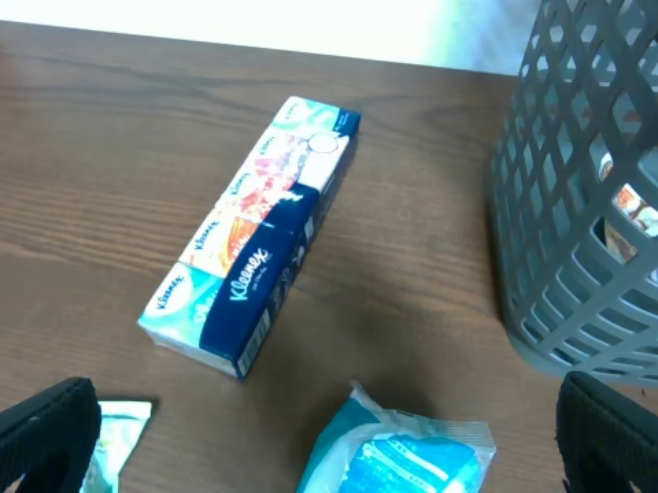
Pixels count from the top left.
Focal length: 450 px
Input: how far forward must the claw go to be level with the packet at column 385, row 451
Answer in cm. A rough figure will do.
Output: About 10 cm
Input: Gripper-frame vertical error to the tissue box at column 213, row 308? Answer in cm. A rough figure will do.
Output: 10 cm down
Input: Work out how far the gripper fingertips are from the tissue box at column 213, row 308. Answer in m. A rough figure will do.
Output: About 0.22 m
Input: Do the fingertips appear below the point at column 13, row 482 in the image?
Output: No
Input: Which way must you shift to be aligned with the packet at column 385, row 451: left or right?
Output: Right
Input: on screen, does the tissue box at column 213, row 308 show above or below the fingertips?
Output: Above
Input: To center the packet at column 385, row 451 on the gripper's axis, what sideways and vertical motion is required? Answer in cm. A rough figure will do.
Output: 4 cm right; 14 cm down
